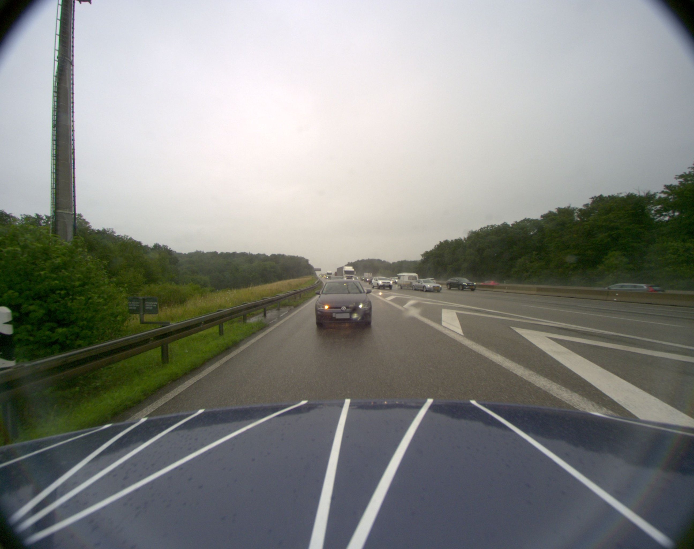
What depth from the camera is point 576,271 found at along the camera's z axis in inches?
2252

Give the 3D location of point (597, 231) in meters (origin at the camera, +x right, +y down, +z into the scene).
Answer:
(60.80, -11.14, 59.42)

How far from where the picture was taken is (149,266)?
167 ft

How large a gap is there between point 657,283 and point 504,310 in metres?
59.6

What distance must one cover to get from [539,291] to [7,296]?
1284 inches

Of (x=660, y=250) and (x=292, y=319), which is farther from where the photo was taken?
(x=660, y=250)

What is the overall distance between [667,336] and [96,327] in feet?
42.8

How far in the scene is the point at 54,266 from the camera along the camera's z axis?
343 centimetres

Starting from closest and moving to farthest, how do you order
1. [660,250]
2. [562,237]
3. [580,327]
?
1. [580,327]
2. [660,250]
3. [562,237]

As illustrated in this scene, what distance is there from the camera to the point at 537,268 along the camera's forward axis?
68.6m

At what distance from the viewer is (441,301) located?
1616 cm

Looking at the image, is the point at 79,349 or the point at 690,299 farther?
the point at 690,299

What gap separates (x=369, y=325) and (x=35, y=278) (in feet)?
23.5

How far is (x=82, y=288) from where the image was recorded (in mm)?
3703

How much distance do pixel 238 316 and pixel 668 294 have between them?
2605cm

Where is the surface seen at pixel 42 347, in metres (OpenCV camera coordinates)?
(-3.89, 0.89, 3.10)

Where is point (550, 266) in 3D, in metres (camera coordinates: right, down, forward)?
(56.02, -3.12, 67.59)

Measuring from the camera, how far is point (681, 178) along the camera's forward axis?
43.3 meters

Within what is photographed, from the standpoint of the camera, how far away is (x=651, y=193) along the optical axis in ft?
177

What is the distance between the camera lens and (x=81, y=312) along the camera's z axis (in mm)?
3899

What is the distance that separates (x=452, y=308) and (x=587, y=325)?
481cm

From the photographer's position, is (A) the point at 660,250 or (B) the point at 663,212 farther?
(B) the point at 663,212

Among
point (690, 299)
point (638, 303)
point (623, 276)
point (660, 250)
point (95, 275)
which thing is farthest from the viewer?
point (623, 276)
